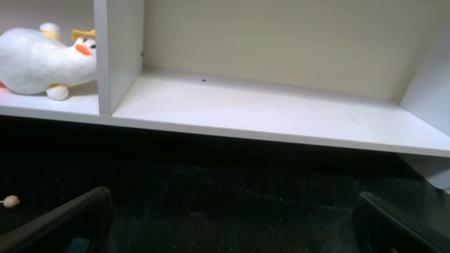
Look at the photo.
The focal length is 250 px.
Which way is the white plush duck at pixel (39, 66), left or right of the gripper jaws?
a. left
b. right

a. left

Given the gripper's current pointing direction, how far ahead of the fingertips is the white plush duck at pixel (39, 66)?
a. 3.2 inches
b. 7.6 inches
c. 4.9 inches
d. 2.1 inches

b. 7.6 inches

